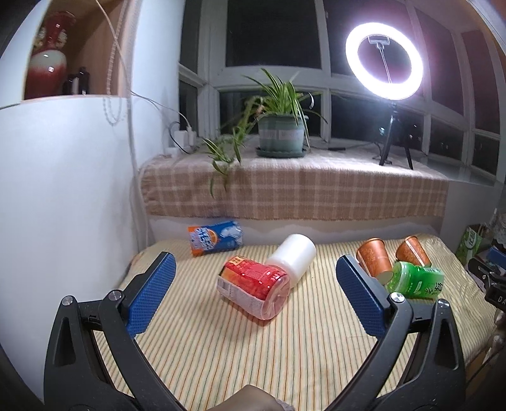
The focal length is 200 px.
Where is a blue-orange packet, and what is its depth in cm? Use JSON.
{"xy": [224, 236], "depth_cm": 42.2}
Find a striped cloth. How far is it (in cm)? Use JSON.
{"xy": [204, 347], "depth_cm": 21.5}
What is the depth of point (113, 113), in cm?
32.5
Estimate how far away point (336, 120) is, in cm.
104.9
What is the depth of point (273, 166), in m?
0.421
